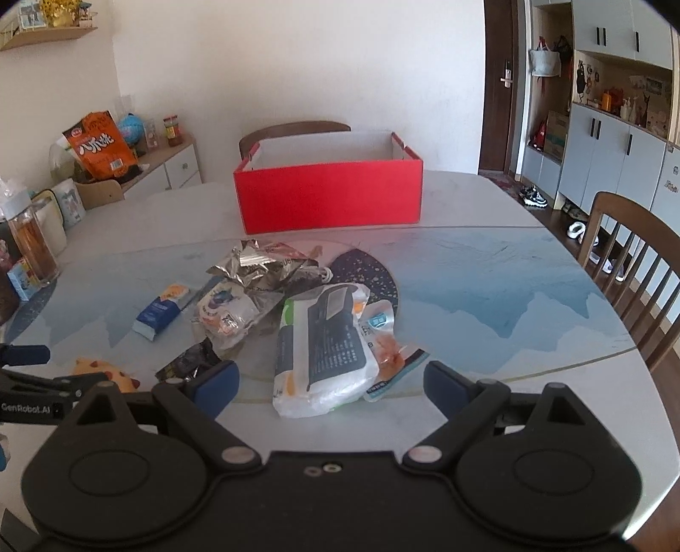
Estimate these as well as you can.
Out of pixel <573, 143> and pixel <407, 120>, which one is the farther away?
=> pixel <573, 143>
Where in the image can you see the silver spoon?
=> No silver spoon in view.
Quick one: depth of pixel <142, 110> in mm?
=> 1065
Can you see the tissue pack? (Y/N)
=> Y.
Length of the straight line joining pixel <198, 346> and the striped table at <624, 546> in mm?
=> No striped table visible.
